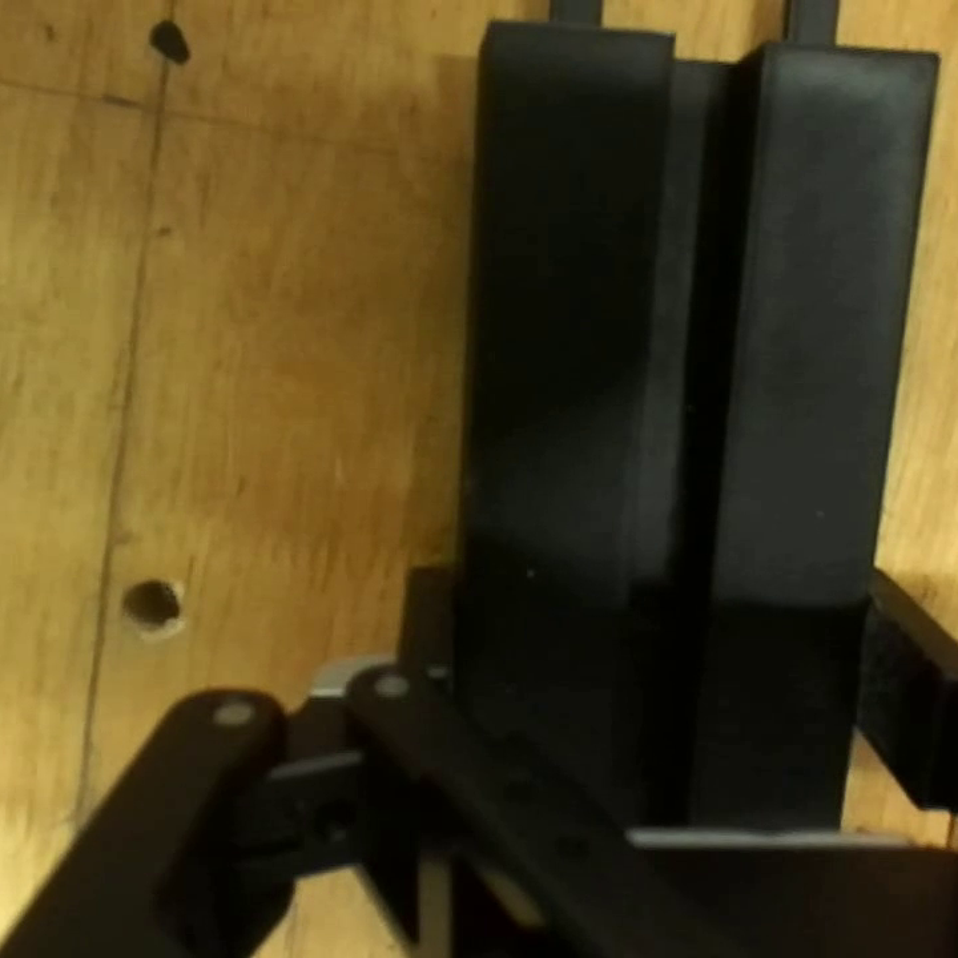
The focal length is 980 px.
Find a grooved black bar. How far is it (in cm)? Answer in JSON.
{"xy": [572, 121], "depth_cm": 13.1}
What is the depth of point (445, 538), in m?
0.166
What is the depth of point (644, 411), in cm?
14.8
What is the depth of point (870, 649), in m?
0.149
